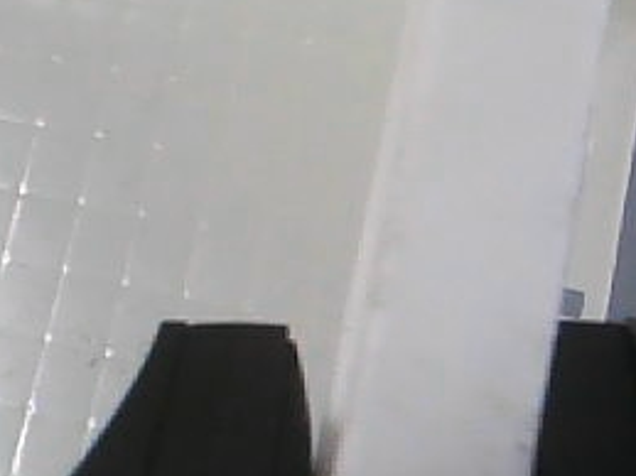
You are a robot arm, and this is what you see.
proximity winner the surface at (318, 226) vs the surface at (332, 413)	the surface at (332, 413)
the surface at (430, 322) observed depth	9.7 cm
excess range of the surface at (45, 342) relative to the surface at (487, 317)	24.5 cm
distance camera to the surface at (322, 1)	33.0 cm
the surface at (45, 342) to the surface at (430, 322) straight line	25.9 cm
sensor-to-surface at (610, 128) distance	28.8 cm
